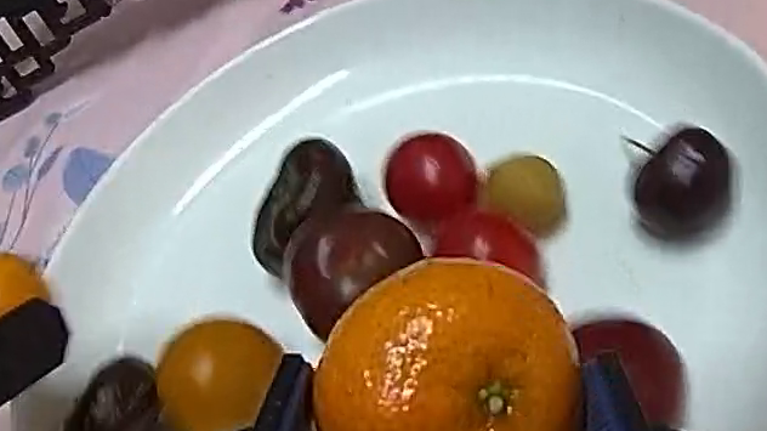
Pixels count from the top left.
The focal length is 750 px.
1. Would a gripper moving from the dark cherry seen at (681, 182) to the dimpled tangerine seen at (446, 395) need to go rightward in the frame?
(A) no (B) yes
A
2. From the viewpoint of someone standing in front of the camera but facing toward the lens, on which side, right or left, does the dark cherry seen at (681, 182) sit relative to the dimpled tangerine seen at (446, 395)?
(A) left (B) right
A
